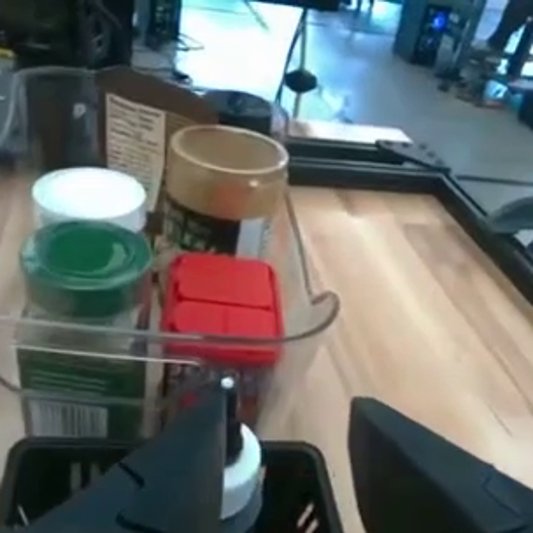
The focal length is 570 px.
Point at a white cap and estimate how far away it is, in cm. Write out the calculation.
Location: (92, 193)
Edge pixels: (32, 194), (144, 200)
Span in pixels = sqrt((144 - 32)**2 + (200 - 194)**2) = 112 px
True span ~ 4.4 cm
Distance from the camera = focal length * true span / span in pixels = 570 * 4.4 / 112 = 22.4 cm
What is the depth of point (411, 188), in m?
0.558
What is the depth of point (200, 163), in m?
0.263
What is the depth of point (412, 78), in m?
4.436
